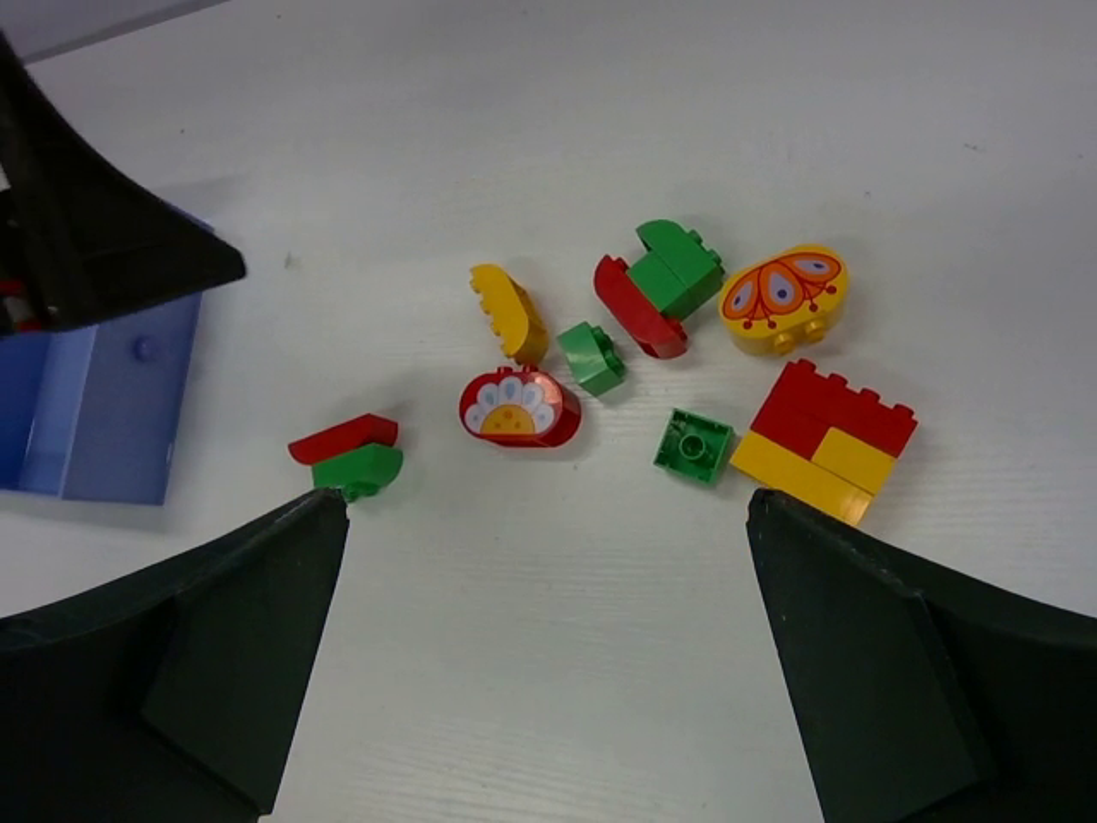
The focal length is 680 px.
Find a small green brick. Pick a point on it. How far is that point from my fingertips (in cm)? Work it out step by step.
Where the fingertips would meet: pixel (542, 503), depth ~ 14.9 cm
Small green brick: pixel (695, 450), depth ~ 35.3 cm
Forward = object depth - fingertip depth = 35.3 - 14.9 = 20.4 cm
Right of the fingertips ~ 7.9 cm
Down from the fingertips ~ 0.1 cm
Total distance = sqrt(forward**2 + right**2 + down**2) = sqrt(20.4**2 + 7.9**2 + 0.1**2) = 21.9 cm
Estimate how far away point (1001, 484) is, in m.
0.307
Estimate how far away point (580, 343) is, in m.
0.366
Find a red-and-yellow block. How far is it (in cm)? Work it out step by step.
Pixel: (825, 444)
Opposite edges: (760, 411), (891, 472)
Size in the image = sqrt((891 - 760)**2 + (472 - 411)**2) = 145 px
Physical size ~ 6.2 cm
Distance from the camera = focal length * physical size / size in the image = 680 * 6.2 / 145 = 29.1 cm
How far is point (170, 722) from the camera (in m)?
0.084
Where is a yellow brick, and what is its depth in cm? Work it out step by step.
Pixel: (760, 458)
Opposite edges: (738, 447), (862, 513)
Size in the image = sqrt((862 - 738)**2 + (513 - 447)**2) = 140 px
Physical size ~ 6.1 cm
Distance from the camera = focal length * physical size / size in the image = 680 * 6.1 / 140 = 29.6 cm
